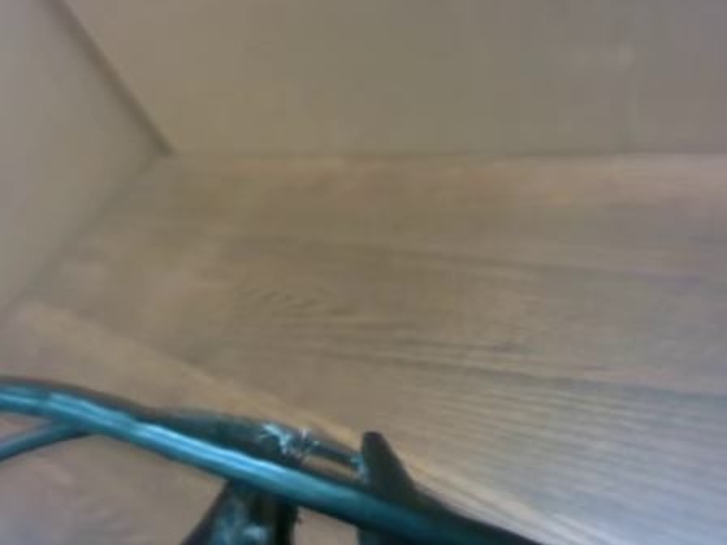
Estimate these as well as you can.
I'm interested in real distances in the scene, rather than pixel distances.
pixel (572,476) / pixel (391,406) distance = 15.3 cm.
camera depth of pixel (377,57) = 61.5 cm.
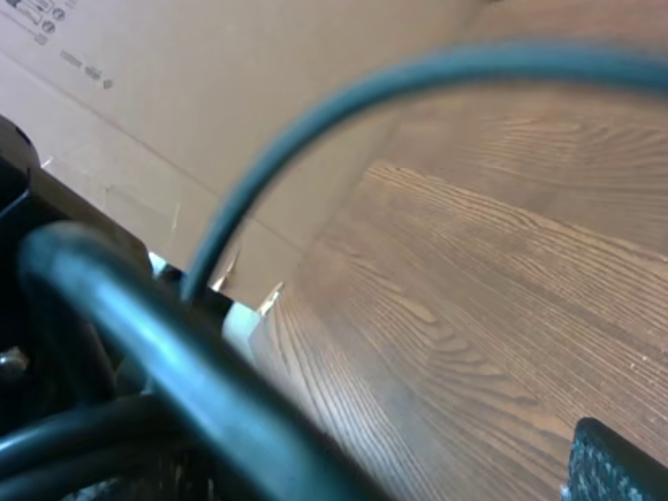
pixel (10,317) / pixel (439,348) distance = 48.9 cm.
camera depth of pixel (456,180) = 73.4 cm.
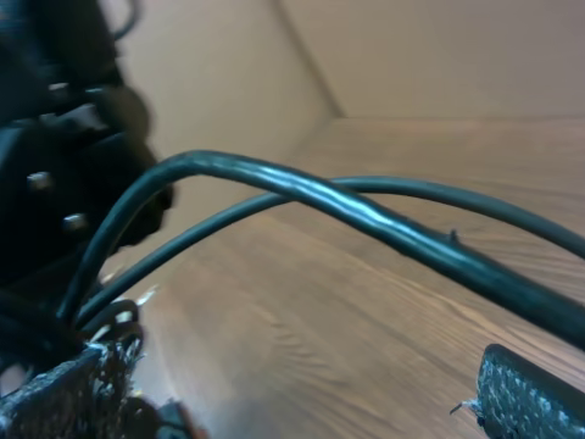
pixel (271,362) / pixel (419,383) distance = 23.8 cm.
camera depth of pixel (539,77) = 60.1 cm.
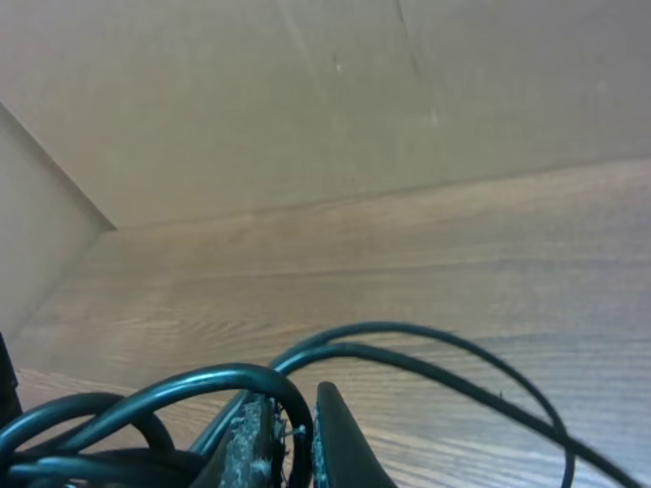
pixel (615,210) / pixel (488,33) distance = 24.6 cm.
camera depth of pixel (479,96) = 55.3 cm.
